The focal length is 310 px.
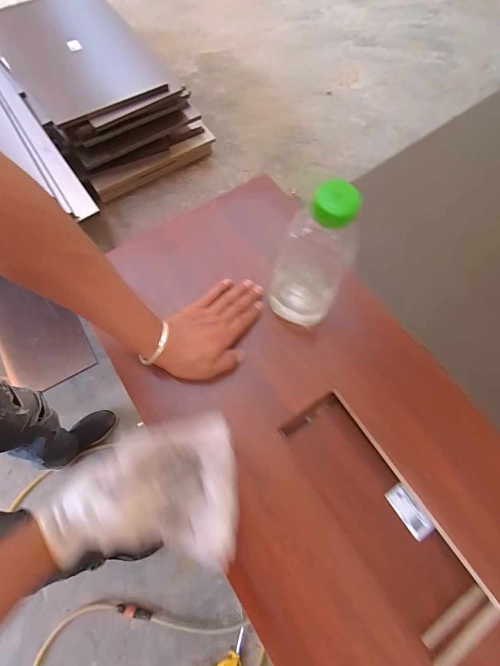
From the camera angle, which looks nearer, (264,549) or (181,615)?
(264,549)

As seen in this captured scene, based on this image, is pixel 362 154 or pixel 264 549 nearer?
pixel 264 549

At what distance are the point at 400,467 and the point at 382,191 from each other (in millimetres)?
559

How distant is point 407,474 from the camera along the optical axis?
39.7cm

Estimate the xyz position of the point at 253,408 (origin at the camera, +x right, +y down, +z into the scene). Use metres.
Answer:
(0.005, 0.106, 0.430)

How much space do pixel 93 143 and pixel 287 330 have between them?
3.602ft

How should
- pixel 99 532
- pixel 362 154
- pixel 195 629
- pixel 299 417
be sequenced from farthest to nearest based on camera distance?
1. pixel 362 154
2. pixel 195 629
3. pixel 299 417
4. pixel 99 532

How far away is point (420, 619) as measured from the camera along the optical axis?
0.360 m

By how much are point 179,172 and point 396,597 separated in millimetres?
1608

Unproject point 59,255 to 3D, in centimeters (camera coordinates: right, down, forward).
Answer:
(-17.9, -7.2, 28.9)

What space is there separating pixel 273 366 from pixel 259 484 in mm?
155

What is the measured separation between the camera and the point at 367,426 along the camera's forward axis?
0.422m

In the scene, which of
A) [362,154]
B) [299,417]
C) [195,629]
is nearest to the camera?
[299,417]

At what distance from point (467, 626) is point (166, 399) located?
17.30 inches

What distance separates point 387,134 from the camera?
1.657m

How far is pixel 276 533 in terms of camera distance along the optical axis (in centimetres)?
36.5

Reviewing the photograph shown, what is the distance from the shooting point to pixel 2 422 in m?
0.582

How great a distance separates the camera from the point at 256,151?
4.922ft

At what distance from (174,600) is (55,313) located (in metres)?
0.940

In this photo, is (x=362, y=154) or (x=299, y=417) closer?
(x=299, y=417)

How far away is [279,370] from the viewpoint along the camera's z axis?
0.438 metres

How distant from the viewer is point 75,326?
100.1cm

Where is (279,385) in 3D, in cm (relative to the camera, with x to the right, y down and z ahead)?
(4.1, 7.4, 43.5)
